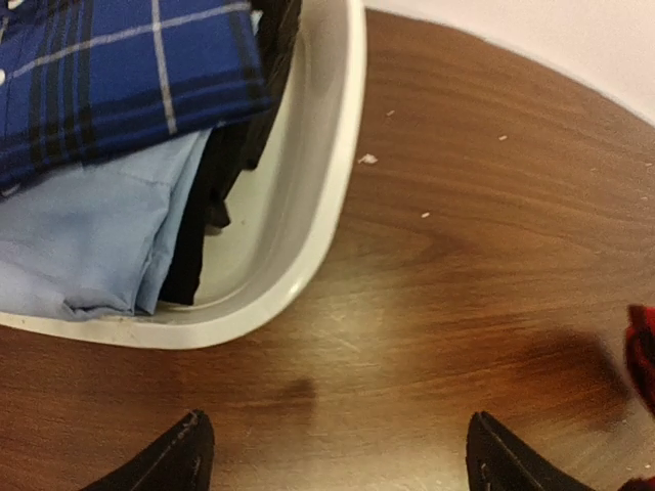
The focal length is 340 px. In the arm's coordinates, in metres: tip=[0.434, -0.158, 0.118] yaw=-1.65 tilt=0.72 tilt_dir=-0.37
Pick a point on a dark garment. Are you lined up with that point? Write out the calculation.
Dark garment: at (235, 147)
Spot straight below the gripper: (295, 391)
Error right in the image ≈ -0.044 m
Error up in the image ≈ 0.132 m
Image right, in the arm's axes = (cos(yaw), sin(yaw)) = (cos(-1.65), sin(-1.65)) = (-0.079, -0.997)
Image up, in the arm's axes = (-sin(yaw), cos(yaw)) = (0.997, -0.079)
Move = error right · image right + error up · image up = -0.044 · (-0.079, -0.997) + 0.132 · (0.997, -0.079) = (0.135, 0.033) m
Target = tip + move = (0.434, -0.158) + (0.135, 0.033) = (0.569, -0.125) m
Length of the move = √(0.135² + 0.033²) = 0.139 m
Lined up (within 0.02 m)? 0.139 ≥ 0.02, so no
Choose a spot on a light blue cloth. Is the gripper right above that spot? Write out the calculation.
Light blue cloth: at (87, 237)
Spot straight below the gripper: (295, 391)
Error right in the image ≈ -0.104 m
Error up in the image ≈ 0.066 m
Image right, in the arm's axes = (cos(yaw), sin(yaw)) = (cos(-1.65), sin(-1.65)) = (-0.079, -0.997)
Image up, in the arm's axes = (-sin(yaw), cos(yaw)) = (0.997, -0.079)
Move = error right · image right + error up · image up = -0.104 · (-0.079, -0.997) + 0.066 · (0.997, -0.079) = (0.074, 0.098) m
Target = tip + move = (0.434, -0.158) + (0.074, 0.098) = (0.508, -0.060) m
Length of the move = √(0.074² + 0.098²) = 0.123 m
Lined up (within 0.02 m)? 0.123 ≥ 0.02, so no
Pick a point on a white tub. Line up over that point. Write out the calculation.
White tub: at (276, 189)
Spot straight below the gripper: (295, 391)
Error right in the image ≈ -0.017 m
Error up in the image ≈ 0.121 m
Image right, in the arm's axes = (cos(yaw), sin(yaw)) = (cos(-1.65), sin(-1.65)) = (-0.079, -0.997)
Image up, in the arm's axes = (-sin(yaw), cos(yaw)) = (0.997, -0.079)
Move = error right · image right + error up · image up = -0.017 · (-0.079, -0.997) + 0.121 · (0.997, -0.079) = (0.122, 0.007) m
Target = tip + move = (0.434, -0.158) + (0.122, 0.007) = (0.556, -0.151) m
Length of the move = √(0.122² + 0.007²) = 0.122 m
Lined up before the move (within 0.02 m)? 0.122 ≥ 0.02, so no
